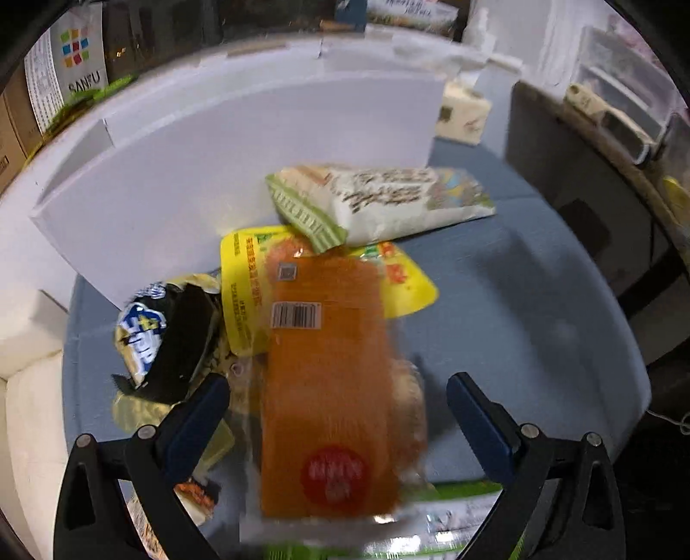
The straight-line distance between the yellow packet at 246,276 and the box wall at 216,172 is 6 centimeters.
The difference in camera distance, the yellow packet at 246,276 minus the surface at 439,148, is -14 centimeters.
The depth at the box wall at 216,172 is 12 centimeters.
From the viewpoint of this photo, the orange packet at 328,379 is 11 centimeters away.
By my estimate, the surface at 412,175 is 15 centimeters from the camera.
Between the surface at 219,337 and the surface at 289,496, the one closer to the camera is the surface at 289,496.
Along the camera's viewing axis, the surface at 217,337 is 13 centimeters out.
